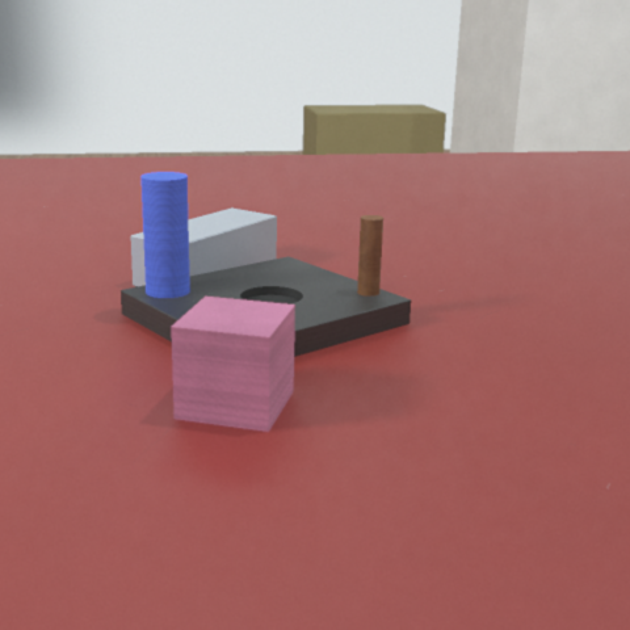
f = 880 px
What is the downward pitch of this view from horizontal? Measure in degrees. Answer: 19 degrees.
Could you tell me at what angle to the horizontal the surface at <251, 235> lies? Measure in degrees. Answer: 90 degrees.
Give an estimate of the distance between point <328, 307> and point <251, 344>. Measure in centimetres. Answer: 12.8 cm.
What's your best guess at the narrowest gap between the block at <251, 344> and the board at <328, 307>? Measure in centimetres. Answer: 1.0 cm.
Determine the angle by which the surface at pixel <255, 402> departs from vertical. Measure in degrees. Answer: 0 degrees.
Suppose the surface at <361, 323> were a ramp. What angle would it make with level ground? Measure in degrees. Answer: 90 degrees.
